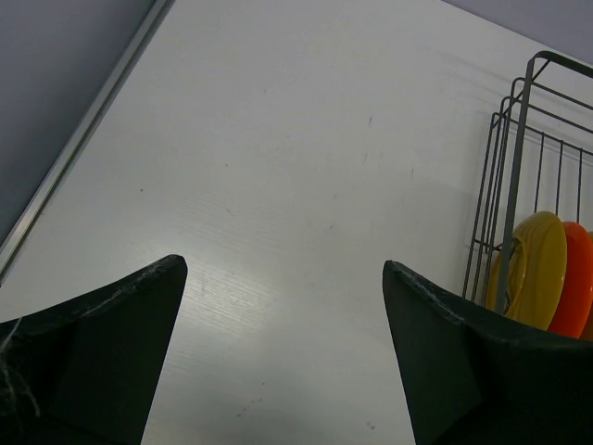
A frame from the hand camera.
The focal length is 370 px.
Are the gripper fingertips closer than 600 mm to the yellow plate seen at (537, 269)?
Yep
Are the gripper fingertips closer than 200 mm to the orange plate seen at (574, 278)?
Nope
